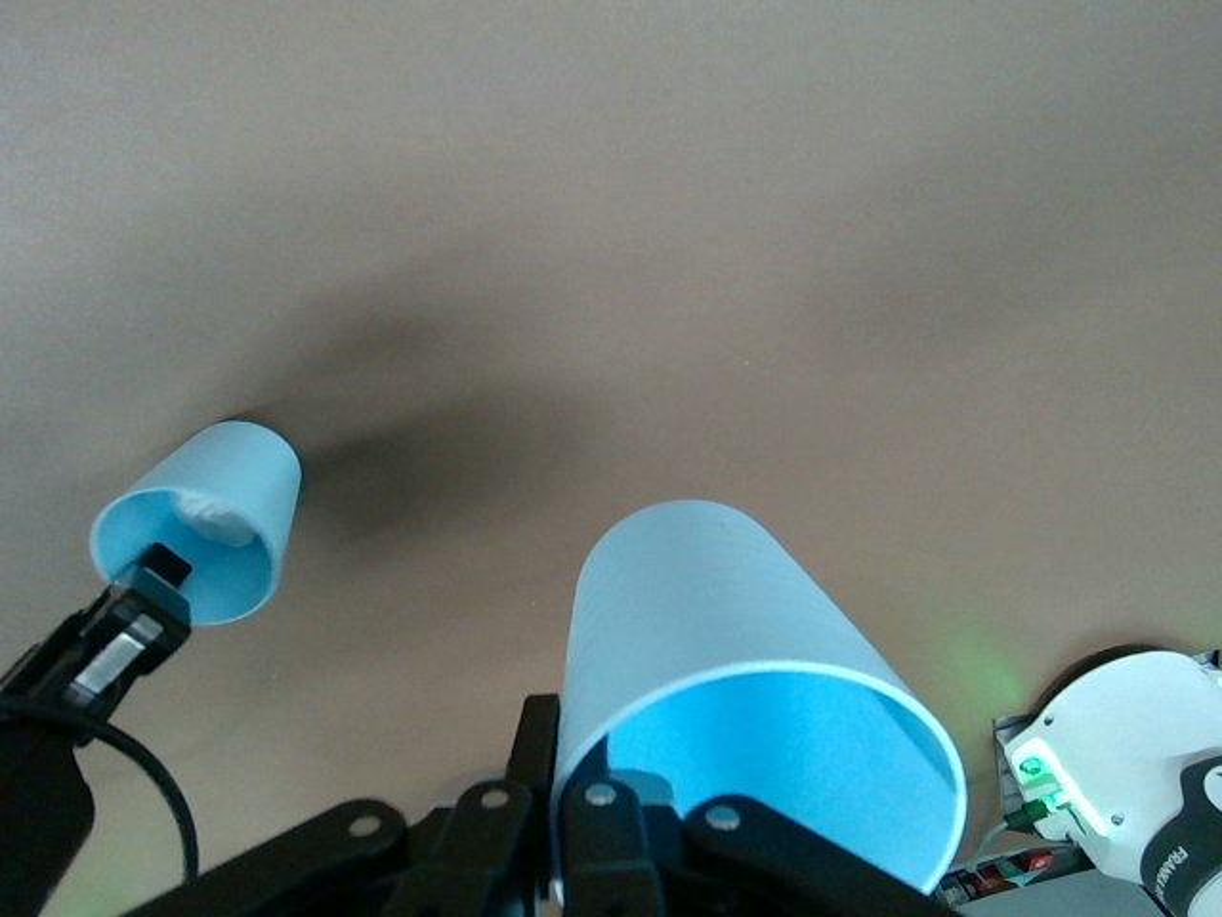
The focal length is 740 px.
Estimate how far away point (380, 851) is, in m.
0.10
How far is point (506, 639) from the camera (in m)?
0.48
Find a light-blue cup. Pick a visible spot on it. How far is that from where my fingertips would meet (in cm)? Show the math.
Where the fingertips would meet: pixel (567, 730), depth ≈ 16.4 cm
Light-blue cup: pixel (226, 539), depth ≈ 36.3 cm
Ahead = object depth - fingertip depth = 36.3 - 16.4 = 19.9 cm
Right of the fingertips ≈ -18.2 cm
Down from the fingertips ≈ -2.1 cm
Straight-line distance = √(ahead² + right² + down²) = √(19.9² + (-18.2)² + (-2.1)²) = 27.0 cm
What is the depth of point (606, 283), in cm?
36.9
